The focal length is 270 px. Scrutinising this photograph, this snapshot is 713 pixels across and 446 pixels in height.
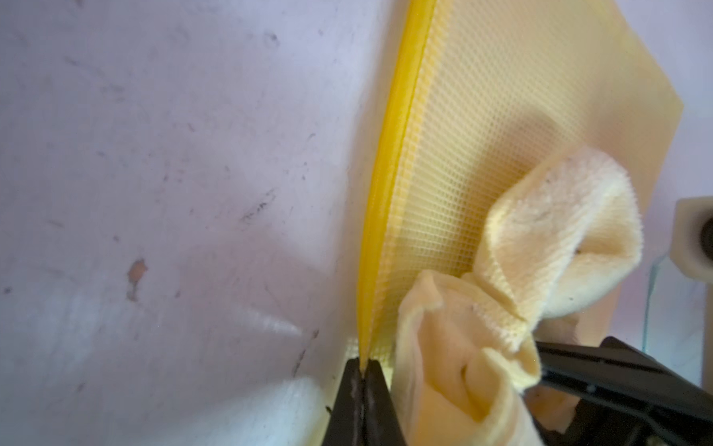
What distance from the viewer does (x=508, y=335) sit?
95 millimetres

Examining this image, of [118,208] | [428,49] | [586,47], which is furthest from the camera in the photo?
[586,47]

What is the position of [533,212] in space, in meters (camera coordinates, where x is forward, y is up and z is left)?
(0.093, 0.003, -0.062)

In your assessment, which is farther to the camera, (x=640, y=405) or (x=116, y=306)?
(x=640, y=405)

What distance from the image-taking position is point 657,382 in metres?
0.11

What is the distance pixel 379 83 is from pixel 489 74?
0.142 feet

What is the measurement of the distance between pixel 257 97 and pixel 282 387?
0.296ft

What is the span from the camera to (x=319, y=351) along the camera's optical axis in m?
0.10

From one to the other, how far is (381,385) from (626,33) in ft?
0.65

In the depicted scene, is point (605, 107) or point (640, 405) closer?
point (640, 405)

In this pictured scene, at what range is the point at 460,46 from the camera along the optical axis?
9.1cm

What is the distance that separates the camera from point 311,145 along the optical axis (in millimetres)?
83

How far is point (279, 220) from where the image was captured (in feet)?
0.27

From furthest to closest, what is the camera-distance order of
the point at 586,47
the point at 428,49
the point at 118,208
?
the point at 586,47 → the point at 428,49 → the point at 118,208

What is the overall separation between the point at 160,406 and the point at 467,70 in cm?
14.1

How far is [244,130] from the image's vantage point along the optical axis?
0.07 metres

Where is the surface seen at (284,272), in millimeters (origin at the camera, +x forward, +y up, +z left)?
(88, -15, 24)

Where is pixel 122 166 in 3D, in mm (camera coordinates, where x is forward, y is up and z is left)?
(65, 13, 57)

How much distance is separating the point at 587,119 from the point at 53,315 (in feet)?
0.69

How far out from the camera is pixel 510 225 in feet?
0.31

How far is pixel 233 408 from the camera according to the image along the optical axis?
0.291 ft

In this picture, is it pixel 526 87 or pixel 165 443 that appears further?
pixel 526 87

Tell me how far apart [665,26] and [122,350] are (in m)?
0.30
